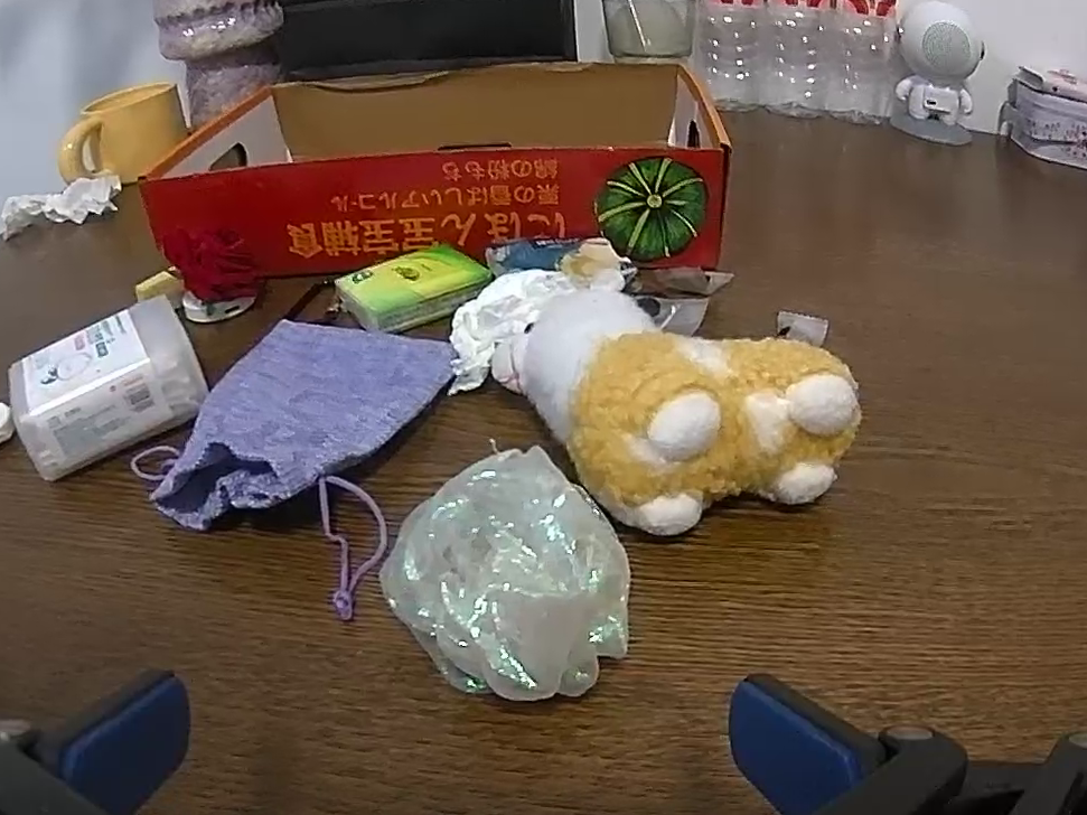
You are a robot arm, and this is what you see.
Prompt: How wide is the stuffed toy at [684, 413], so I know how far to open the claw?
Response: 6.4cm

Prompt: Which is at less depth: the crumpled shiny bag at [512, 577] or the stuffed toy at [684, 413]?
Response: the crumpled shiny bag

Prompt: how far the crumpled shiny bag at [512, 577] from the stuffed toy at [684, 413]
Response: 8.2cm

